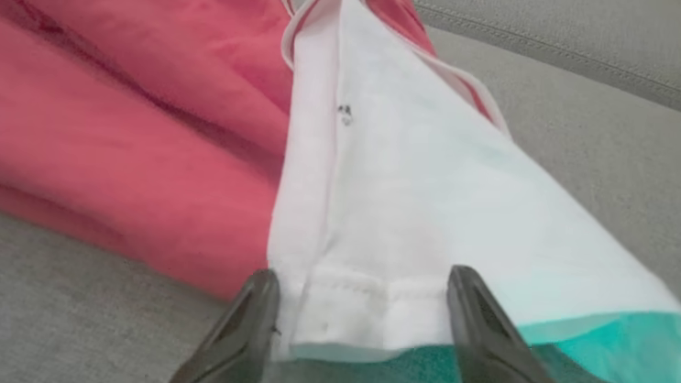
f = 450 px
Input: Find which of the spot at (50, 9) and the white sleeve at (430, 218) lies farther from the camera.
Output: spot at (50, 9)
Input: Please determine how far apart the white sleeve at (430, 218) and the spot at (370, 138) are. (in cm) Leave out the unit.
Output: 3.0
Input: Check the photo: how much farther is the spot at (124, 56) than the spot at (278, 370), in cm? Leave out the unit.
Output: 5.0
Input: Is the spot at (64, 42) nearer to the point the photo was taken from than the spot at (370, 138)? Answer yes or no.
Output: no
